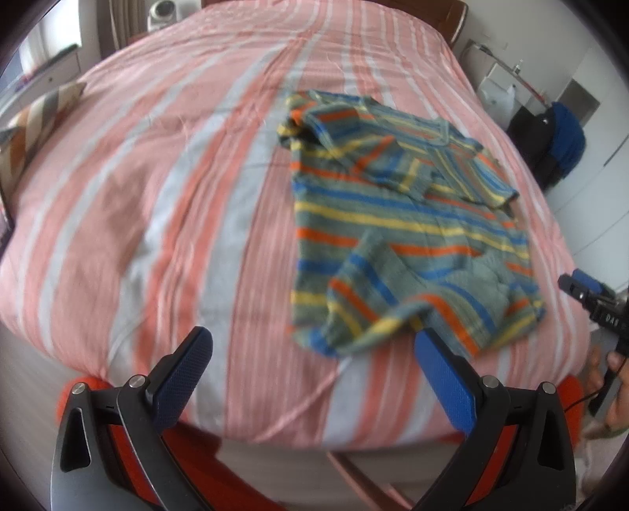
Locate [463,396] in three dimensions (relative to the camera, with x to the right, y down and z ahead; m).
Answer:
(0.051, 0.046, 0.062)

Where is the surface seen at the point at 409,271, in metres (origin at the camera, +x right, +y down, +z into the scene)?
(0.093, 0.009, 0.221)

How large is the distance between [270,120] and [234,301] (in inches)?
10.51

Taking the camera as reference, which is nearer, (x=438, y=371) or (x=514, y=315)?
(x=438, y=371)

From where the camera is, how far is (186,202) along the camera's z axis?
23.2 centimetres

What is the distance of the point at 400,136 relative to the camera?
35.5cm

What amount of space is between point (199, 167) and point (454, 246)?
309mm

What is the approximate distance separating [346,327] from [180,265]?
15.8 centimetres

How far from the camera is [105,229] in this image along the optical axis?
0.197 metres

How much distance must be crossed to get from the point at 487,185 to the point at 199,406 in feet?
1.747

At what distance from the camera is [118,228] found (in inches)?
7.90

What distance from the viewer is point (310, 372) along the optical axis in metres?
0.182

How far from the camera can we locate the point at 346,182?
256 mm

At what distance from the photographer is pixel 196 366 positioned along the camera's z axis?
0.089m

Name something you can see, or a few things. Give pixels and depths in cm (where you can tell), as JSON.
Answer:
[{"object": "small striped knit sweater", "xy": [397, 228], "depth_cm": 23.9}, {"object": "pink-striped bed", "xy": [165, 188], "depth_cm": 23.3}, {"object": "striped cushion", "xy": [35, 122]}]

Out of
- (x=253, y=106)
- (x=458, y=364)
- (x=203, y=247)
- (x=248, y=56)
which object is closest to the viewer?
(x=458, y=364)

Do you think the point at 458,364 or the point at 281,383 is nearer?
the point at 458,364

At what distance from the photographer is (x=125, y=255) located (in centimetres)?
19.3
